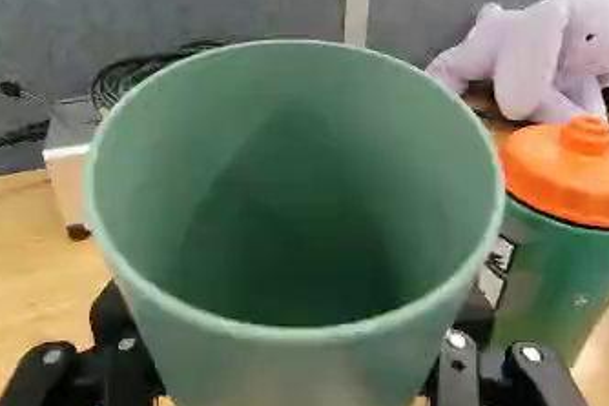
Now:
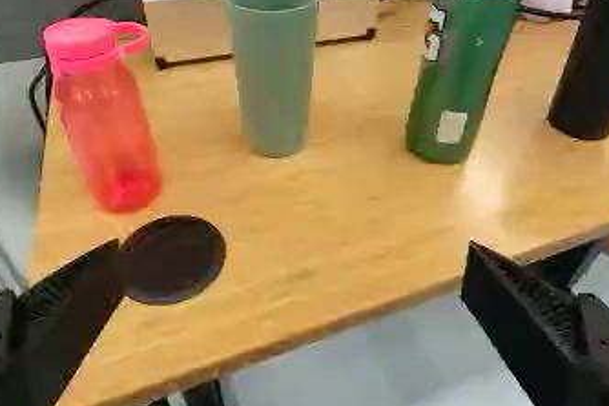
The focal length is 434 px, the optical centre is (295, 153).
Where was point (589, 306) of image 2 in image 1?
moved
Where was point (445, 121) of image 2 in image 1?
hidden
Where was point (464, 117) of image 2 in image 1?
hidden
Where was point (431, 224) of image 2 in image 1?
out of view
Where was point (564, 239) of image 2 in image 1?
out of view
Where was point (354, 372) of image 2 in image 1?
out of view
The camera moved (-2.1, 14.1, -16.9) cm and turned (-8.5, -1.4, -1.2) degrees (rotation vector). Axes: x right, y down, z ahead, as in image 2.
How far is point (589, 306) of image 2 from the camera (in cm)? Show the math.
In image 1: it moved, so can't triangulate
Depth ≈ 12.7 cm
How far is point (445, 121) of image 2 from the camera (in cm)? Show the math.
In image 1: hidden, so can't triangulate
Depth ≈ 44.7 cm
